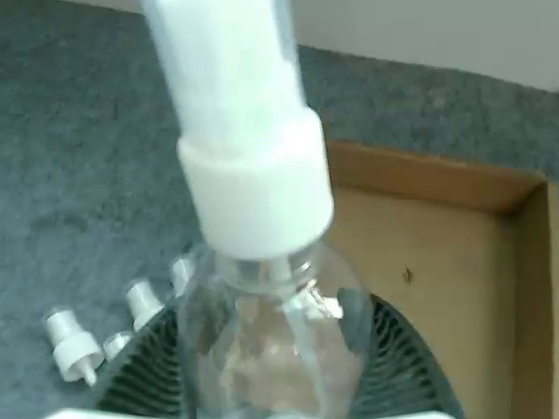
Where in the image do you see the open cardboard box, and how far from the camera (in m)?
(453, 269), 0.258 m

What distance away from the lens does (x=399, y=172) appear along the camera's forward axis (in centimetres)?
26.9

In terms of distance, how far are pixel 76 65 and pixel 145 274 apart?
0.756ft

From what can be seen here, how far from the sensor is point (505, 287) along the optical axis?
250 mm

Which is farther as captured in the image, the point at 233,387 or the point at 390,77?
the point at 390,77

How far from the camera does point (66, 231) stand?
0.31 m

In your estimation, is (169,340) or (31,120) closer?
(169,340)

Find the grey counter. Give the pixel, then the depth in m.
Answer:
(79,128), 0.357 m

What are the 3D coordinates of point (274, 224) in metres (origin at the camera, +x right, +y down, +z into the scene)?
(-0.001, 0.003, 0.074)

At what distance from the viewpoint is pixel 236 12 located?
0.198 ft

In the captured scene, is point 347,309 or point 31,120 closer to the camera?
point 347,309

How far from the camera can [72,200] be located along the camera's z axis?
321 millimetres

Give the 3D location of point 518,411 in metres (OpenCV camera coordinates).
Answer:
(0.121, 0.102, 0.210)

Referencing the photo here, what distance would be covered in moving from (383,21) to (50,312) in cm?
31.1

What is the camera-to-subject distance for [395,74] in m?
0.34

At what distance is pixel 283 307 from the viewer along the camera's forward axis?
0.08 metres

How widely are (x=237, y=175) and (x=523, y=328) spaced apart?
0.22m

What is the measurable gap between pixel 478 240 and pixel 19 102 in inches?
15.37

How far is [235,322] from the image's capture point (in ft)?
0.28
